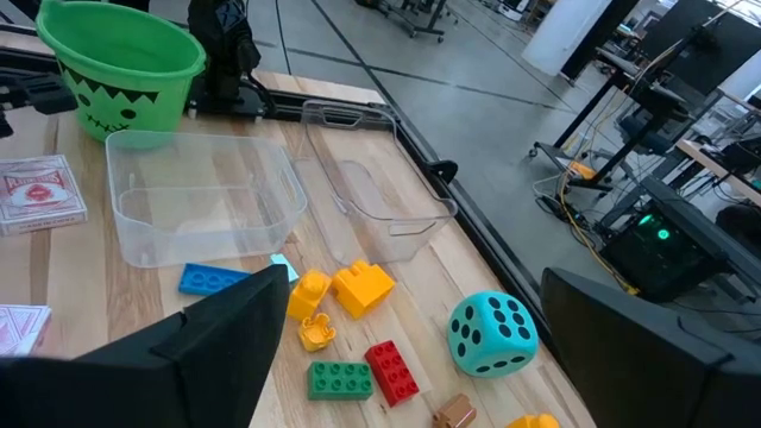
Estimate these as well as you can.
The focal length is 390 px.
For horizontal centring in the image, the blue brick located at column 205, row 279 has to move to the right.
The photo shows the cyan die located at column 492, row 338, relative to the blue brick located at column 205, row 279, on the right.
